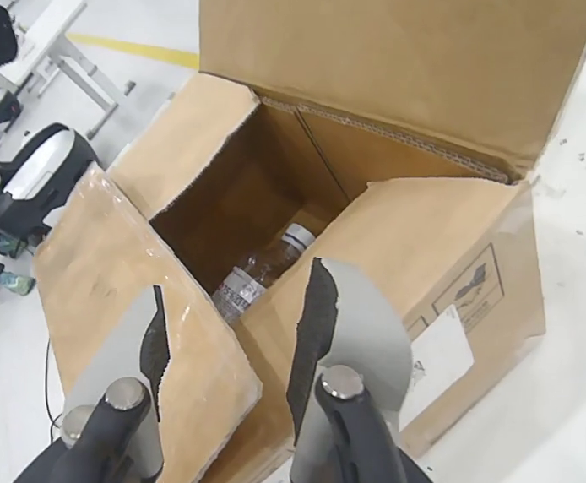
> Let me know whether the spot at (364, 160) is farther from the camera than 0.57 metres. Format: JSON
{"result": false}
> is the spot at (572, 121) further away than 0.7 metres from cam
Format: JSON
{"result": false}
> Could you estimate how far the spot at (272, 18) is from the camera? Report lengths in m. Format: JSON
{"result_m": 0.262}
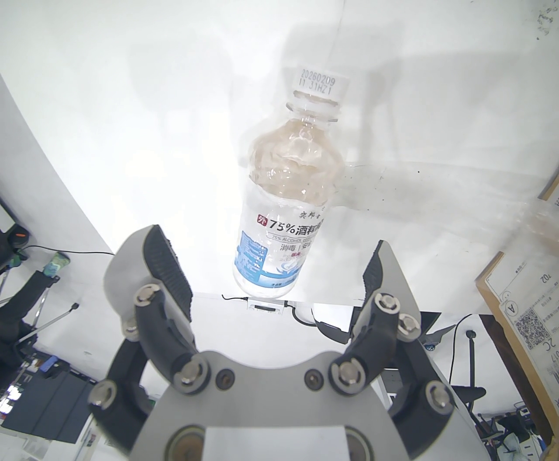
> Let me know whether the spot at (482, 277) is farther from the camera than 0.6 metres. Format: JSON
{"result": false}
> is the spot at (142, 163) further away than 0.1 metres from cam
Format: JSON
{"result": true}
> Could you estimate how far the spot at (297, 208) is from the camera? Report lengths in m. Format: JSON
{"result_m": 0.131}
